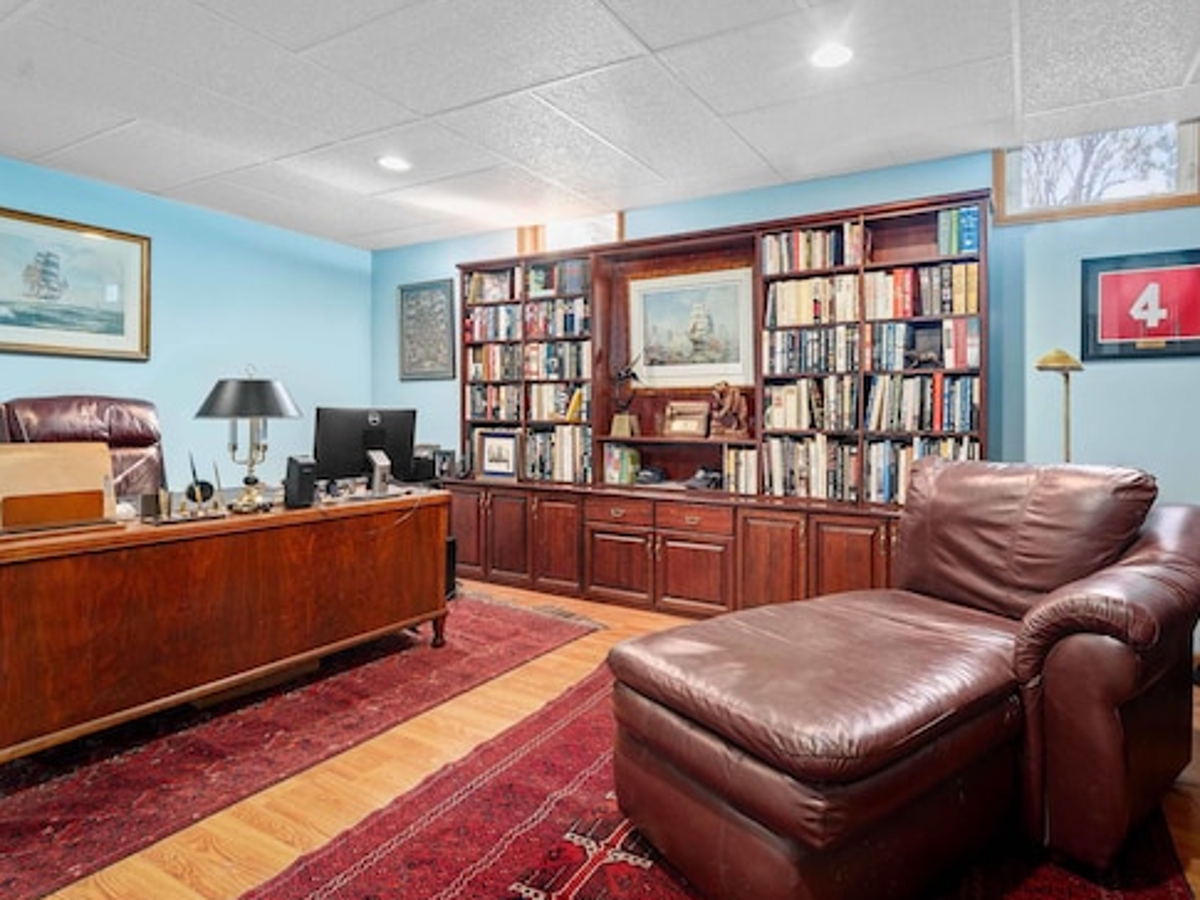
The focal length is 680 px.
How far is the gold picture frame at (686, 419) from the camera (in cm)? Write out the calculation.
Edge pixels: (664, 419), (709, 419)
True size ~ 27.9 cm
Size in the image = 709 - 664 = 45 px
Depth = focal length * true size / size in the image = 680 * 27.9 / 45 = 421.6 cm
